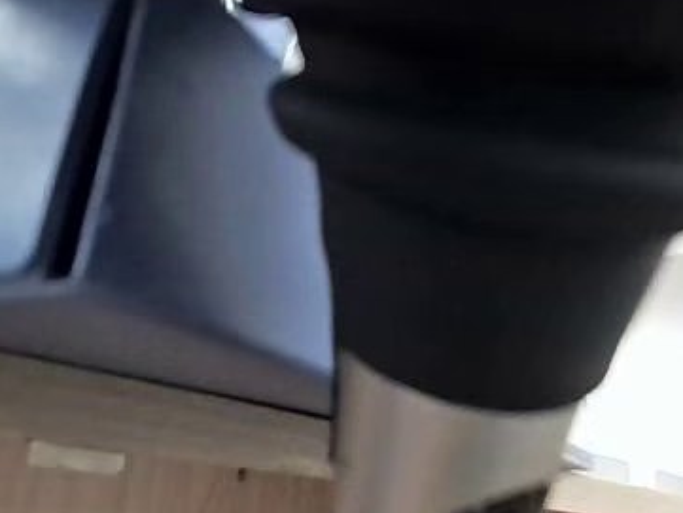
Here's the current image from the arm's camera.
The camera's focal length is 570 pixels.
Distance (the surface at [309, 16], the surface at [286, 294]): 1.9 inches.
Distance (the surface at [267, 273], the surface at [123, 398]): 2.3 inches.
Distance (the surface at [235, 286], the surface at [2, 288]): 1.2 inches.
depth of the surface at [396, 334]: 2.5 inches.
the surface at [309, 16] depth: 2.1 inches.
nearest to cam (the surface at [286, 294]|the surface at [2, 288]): The surface at [2, 288].
